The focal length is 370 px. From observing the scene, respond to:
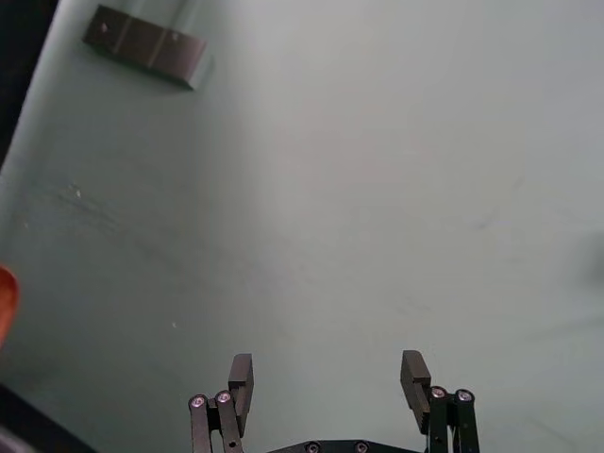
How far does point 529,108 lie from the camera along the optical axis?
0.630 metres

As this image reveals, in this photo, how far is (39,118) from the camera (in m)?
0.800

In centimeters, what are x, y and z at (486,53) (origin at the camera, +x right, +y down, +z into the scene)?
(32.7, -30.7, 64.9)

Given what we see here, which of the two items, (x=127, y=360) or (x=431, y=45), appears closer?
(x=431, y=45)

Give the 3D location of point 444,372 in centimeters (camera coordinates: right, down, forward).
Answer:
(24.2, 24.4, 62.1)

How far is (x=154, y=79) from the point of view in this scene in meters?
0.761

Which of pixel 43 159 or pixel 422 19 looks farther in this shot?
pixel 43 159

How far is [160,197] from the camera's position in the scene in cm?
74.0

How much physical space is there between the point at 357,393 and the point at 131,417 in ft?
1.444

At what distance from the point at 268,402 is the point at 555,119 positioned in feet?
2.298

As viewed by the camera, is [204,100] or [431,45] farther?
[204,100]

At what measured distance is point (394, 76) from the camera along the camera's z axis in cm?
67.4

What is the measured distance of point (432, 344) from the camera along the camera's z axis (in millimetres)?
628

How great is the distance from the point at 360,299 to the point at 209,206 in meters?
0.335

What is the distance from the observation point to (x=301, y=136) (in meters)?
0.696

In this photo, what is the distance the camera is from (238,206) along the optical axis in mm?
708

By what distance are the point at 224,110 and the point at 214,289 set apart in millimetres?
348

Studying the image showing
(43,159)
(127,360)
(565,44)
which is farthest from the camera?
(43,159)

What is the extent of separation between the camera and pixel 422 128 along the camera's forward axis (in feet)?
2.160

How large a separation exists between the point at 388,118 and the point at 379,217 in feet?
0.593

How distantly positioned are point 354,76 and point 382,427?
0.627 meters

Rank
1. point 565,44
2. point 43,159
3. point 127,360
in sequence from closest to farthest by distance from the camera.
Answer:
point 565,44
point 127,360
point 43,159

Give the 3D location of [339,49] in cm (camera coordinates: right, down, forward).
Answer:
(7.2, -33.5, 69.7)
